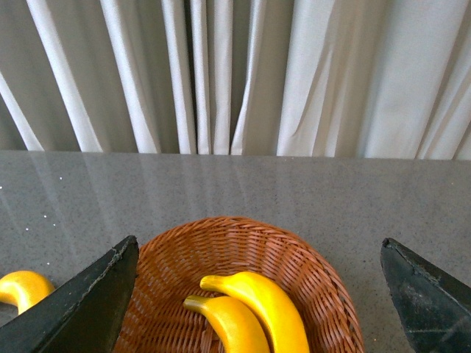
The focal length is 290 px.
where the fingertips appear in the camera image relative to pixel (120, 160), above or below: below
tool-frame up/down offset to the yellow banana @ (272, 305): down by 17.1 cm
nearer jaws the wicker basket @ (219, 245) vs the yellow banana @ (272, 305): the yellow banana
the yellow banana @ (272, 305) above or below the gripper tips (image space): below
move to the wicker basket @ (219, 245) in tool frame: left by 2.8 cm; down by 18.3 cm; forward by 19.8 cm
